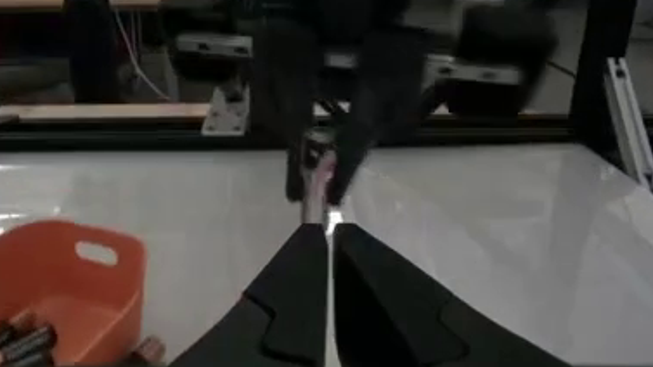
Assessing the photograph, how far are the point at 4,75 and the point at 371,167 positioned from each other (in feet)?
10.390

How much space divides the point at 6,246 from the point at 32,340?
0.249ft

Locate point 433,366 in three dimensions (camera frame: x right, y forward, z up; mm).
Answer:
(11, 60, -19)

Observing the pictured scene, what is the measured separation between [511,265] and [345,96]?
0.244 metres

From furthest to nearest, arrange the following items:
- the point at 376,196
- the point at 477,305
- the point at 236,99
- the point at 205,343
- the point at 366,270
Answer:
the point at 236,99 → the point at 376,196 → the point at 477,305 → the point at 366,270 → the point at 205,343

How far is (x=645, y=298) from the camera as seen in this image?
0.420 metres

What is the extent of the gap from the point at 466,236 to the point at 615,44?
0.302 m

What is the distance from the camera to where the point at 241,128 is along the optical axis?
2.157ft

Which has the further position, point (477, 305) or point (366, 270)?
point (477, 305)

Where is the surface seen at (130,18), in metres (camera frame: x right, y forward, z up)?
(-1.140, 3.116, 0.960)

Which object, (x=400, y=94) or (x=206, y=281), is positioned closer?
(x=400, y=94)

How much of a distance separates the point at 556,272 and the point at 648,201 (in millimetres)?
176

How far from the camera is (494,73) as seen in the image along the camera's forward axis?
0.271m

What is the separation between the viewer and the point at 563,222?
0.518m

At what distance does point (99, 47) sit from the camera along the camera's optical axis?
61.38 inches

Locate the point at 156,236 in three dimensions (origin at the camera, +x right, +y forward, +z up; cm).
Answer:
(-14.5, 46.7, -4.5)

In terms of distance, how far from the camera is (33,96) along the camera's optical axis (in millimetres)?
3122

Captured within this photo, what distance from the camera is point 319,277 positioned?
0.270ft

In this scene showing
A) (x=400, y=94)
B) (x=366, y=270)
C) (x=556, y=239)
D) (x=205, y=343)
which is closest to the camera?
(x=205, y=343)

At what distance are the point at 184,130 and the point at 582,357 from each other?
474 millimetres

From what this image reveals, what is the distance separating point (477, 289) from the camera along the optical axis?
1.381 feet

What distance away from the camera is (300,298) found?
7.4 centimetres
